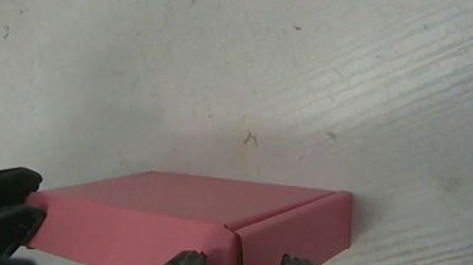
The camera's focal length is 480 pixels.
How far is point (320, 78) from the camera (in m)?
0.219
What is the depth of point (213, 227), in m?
0.147
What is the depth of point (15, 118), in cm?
38.1
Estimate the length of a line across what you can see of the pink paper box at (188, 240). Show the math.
True span ≈ 12.3 cm
Edge pixels: (42, 224), (331, 256)
Apparent span = √((331 − 42)² + (256 − 224)²) = 291 px
